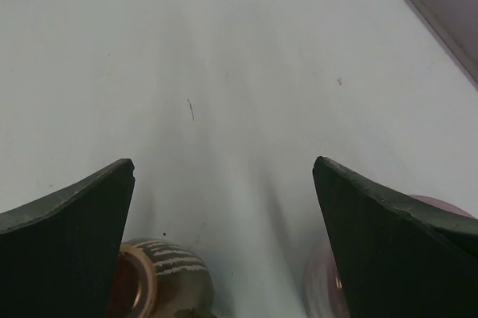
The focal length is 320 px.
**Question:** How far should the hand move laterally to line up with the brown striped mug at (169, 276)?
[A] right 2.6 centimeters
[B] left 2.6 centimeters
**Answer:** B

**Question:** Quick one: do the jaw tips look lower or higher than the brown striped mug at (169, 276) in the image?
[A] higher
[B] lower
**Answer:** A

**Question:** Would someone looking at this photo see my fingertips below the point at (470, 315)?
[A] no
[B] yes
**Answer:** A

